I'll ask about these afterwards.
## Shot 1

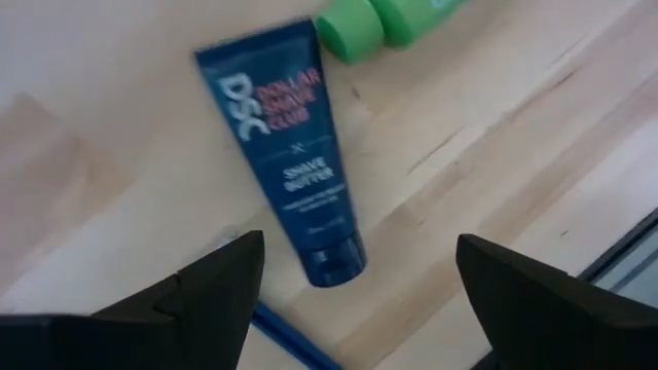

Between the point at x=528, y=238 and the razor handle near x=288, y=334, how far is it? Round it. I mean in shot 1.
It comes to 15 cm.
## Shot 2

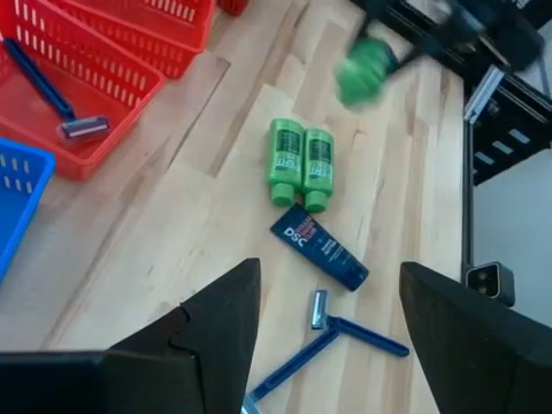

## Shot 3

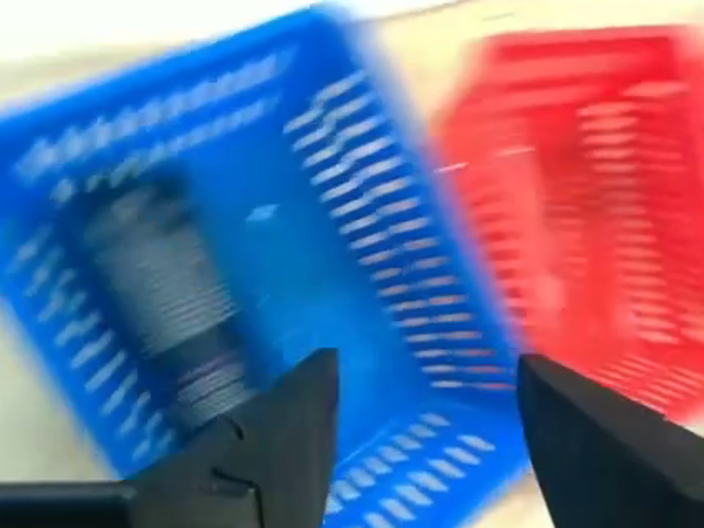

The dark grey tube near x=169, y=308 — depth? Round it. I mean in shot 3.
17 cm.
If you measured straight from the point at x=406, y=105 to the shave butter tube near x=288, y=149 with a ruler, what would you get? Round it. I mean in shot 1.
Straight line: 6 cm.
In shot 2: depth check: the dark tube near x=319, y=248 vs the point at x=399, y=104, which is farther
The point at x=399, y=104 sits farther back.
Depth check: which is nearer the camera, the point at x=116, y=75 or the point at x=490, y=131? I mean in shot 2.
It's the point at x=116, y=75.
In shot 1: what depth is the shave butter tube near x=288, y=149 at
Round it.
Its depth is about 12 cm.
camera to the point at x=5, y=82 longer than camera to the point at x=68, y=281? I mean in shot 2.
Yes
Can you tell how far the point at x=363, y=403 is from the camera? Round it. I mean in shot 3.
Close to 21 cm.
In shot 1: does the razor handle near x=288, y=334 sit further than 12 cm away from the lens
Yes
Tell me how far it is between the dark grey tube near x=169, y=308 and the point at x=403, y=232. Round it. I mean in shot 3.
About 8 cm.
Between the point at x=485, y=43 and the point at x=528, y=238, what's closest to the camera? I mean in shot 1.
Should be the point at x=485, y=43.
